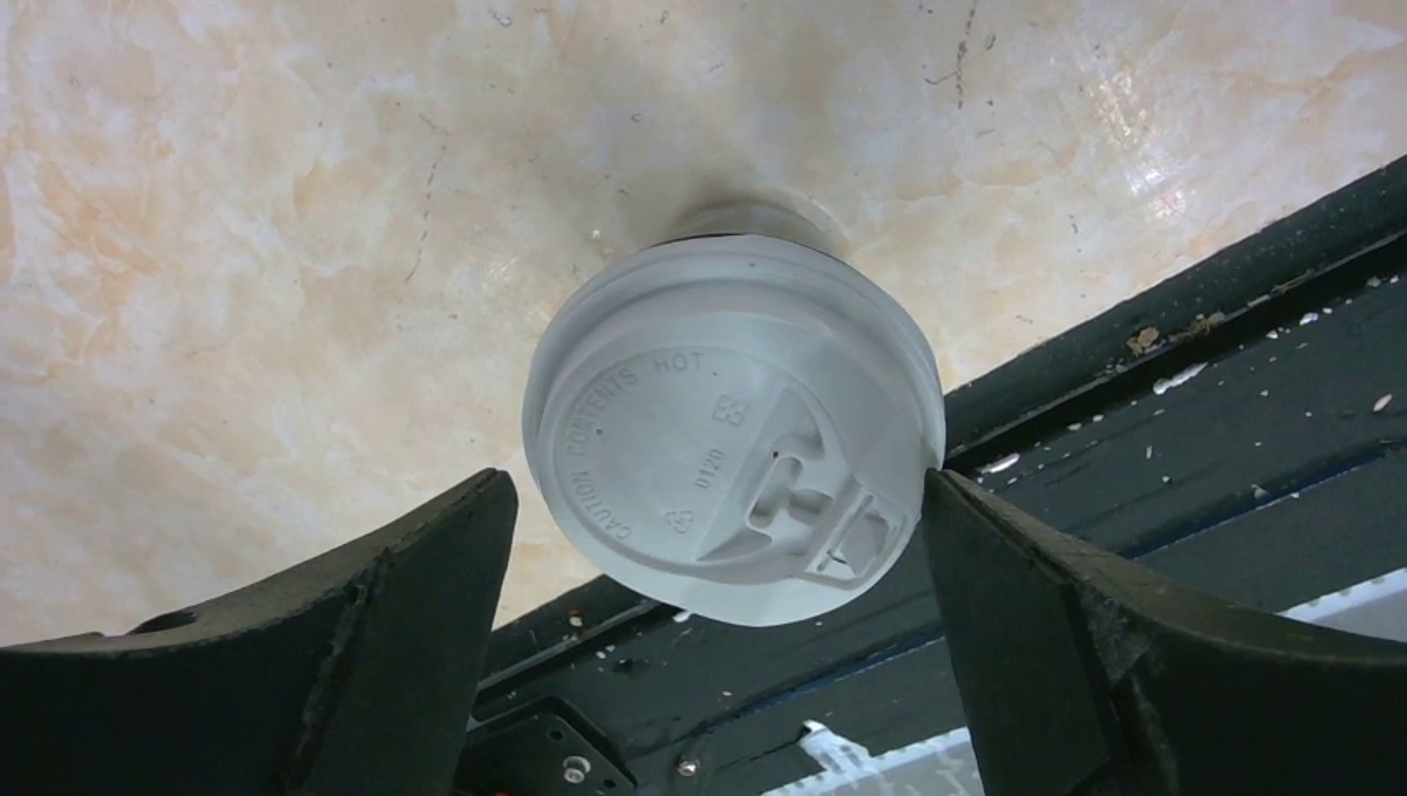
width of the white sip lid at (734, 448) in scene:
0.084 m
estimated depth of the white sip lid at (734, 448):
0.144 m
